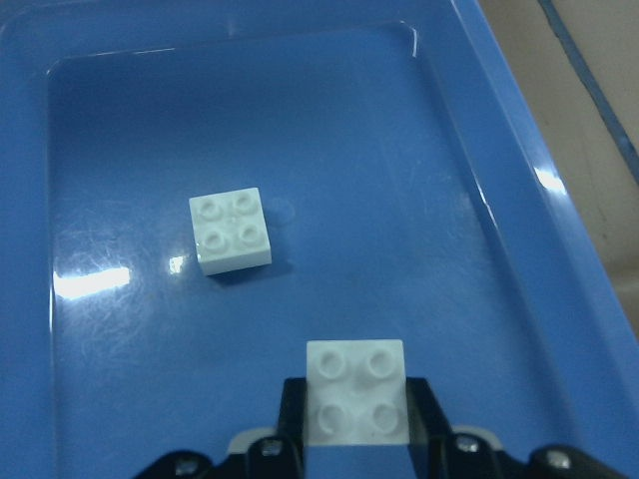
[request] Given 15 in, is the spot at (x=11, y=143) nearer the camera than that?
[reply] yes
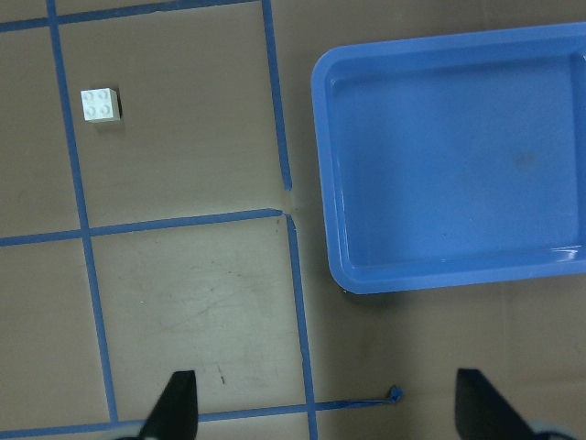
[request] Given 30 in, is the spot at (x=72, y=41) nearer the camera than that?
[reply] yes
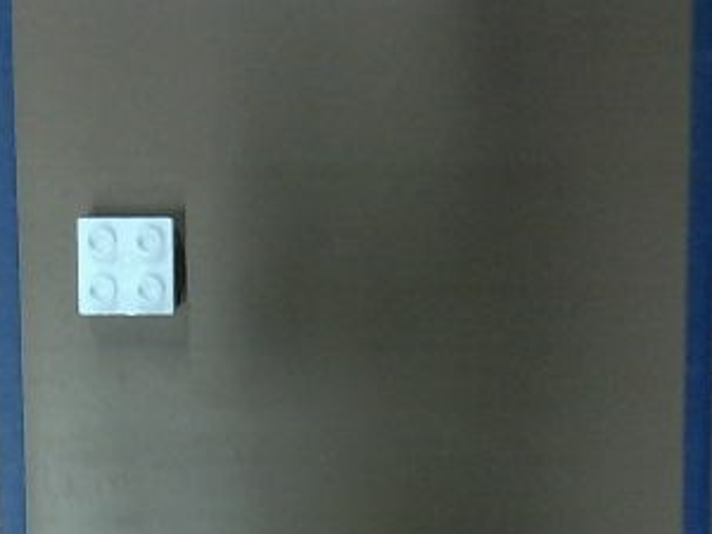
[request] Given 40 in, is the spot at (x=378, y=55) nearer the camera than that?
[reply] yes
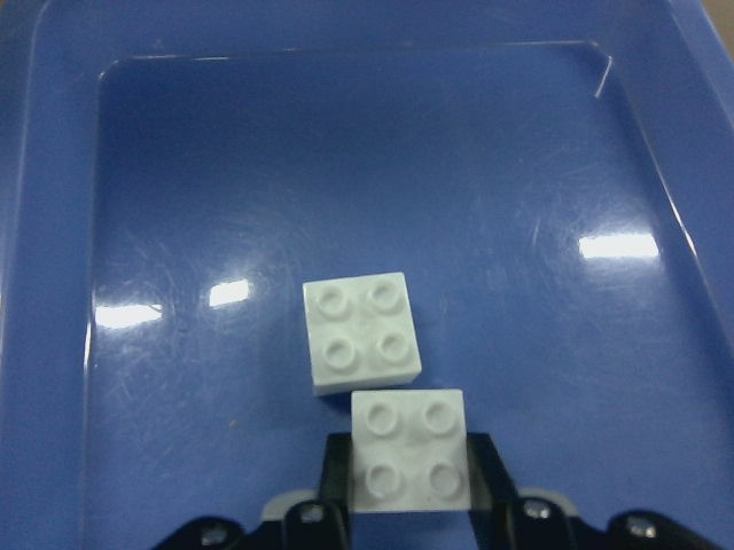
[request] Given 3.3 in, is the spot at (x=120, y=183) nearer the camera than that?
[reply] no
